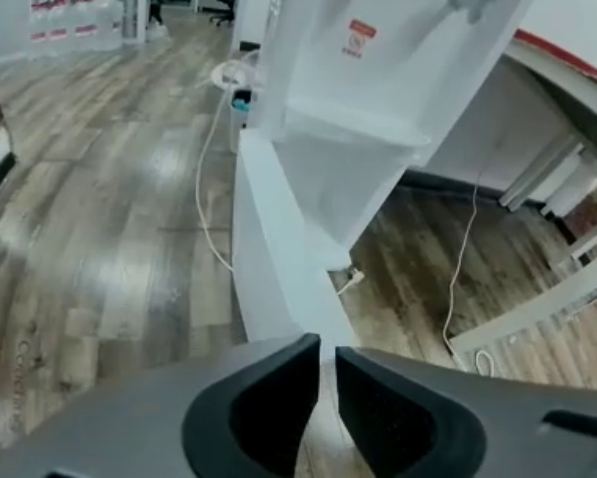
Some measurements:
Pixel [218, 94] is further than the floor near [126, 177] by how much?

0.478 meters.

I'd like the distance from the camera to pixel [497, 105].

0.718 meters.

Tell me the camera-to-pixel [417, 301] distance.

0.670 meters.

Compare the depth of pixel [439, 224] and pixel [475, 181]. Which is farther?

Pixel [475, 181].

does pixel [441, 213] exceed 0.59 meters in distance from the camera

Yes.

